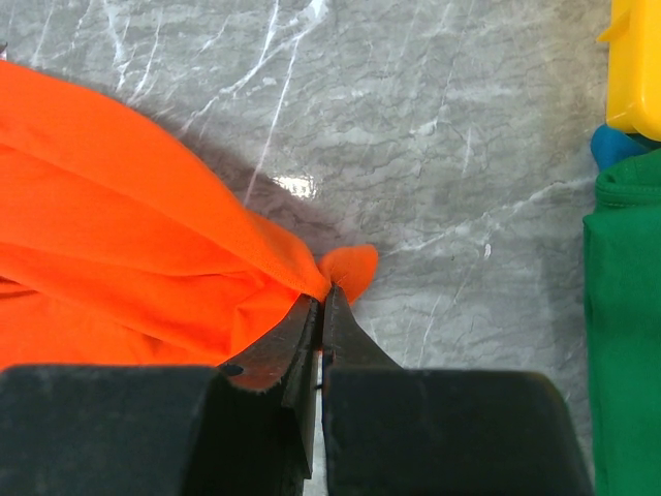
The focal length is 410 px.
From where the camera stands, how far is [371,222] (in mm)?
258

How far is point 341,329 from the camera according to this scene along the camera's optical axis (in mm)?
101

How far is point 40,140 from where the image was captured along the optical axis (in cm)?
27.1

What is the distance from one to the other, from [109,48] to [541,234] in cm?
31.2

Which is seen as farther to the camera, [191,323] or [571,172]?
[191,323]

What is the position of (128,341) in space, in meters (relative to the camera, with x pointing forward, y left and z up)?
(0.278, 0.145, -0.066)

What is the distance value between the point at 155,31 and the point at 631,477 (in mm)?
390

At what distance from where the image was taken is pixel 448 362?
0.255m

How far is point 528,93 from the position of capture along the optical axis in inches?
9.45

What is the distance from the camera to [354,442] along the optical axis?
0.030m

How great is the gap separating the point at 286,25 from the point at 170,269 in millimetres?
174

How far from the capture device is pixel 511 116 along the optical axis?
0.794 ft

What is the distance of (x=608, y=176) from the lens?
8.05 inches

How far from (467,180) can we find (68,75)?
0.932ft

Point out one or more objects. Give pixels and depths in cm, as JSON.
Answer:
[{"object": "tray", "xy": [639, 62], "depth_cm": 17.9}, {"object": "green t-shirt", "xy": [625, 342], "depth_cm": 20.6}, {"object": "orange cloth", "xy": [125, 259], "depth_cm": 26.8}]

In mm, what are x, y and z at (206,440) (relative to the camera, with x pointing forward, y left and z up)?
(33, 11, -16)

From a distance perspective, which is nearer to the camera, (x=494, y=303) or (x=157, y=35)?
(x=494, y=303)

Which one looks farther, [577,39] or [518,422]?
[577,39]
